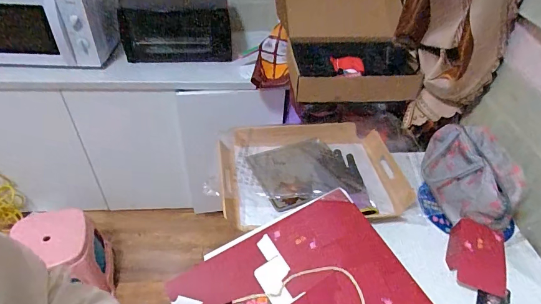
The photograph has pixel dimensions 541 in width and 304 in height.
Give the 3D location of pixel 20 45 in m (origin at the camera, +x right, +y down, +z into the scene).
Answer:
(-0.762, -0.326, 1.077)

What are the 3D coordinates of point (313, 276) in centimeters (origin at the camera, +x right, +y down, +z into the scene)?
(8.0, 23.2, 65.4)

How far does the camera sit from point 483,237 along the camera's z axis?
2.322 feet

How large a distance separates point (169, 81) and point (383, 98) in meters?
0.676

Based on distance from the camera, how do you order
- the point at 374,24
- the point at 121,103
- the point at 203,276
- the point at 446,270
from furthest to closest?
1. the point at 374,24
2. the point at 121,103
3. the point at 446,270
4. the point at 203,276

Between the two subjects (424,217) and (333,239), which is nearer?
(333,239)

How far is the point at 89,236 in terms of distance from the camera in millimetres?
1332

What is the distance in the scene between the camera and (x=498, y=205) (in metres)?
0.705

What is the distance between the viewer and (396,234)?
0.766 meters

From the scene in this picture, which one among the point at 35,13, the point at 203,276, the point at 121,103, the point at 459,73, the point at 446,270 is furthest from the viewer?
the point at 121,103

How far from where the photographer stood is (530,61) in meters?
0.840

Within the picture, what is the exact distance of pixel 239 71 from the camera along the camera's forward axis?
1.215 meters

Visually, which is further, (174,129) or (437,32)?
(174,129)

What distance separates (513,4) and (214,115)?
89.1cm

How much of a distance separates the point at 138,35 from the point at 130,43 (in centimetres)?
3.9

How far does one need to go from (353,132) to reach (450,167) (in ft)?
0.942

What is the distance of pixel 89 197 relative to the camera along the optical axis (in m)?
1.432

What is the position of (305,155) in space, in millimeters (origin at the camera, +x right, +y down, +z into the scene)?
(90, 9, 915)

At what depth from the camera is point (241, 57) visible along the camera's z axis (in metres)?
1.204

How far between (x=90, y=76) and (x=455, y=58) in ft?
3.576

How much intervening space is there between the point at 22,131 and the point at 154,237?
0.648 m

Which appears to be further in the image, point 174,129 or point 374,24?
point 374,24

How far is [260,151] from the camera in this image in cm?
93.0
